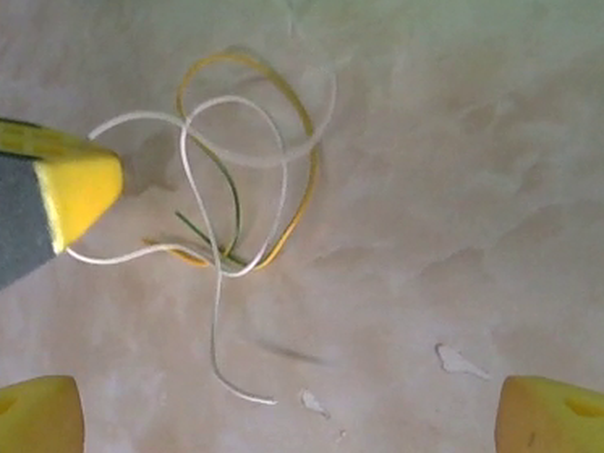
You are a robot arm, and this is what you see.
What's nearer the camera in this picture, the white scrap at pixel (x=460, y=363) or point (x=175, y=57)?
The white scrap at pixel (x=460, y=363).
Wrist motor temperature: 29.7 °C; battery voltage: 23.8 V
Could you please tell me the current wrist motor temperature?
The wrist motor temperature is 29.7 °C.
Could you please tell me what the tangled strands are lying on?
They are lying on a pale, mottled beige surface.
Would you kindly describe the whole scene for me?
A loose tangle of white, yellow and green cord or wire lies on a mottled beige surface, with a few small pale flakes nearby. A yellow and dark grey object reaches in from the left edge. Two yellow gripper fingertips are visible at the bottom corners.
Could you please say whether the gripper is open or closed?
The gripper is open, with its two fingertips far apart.
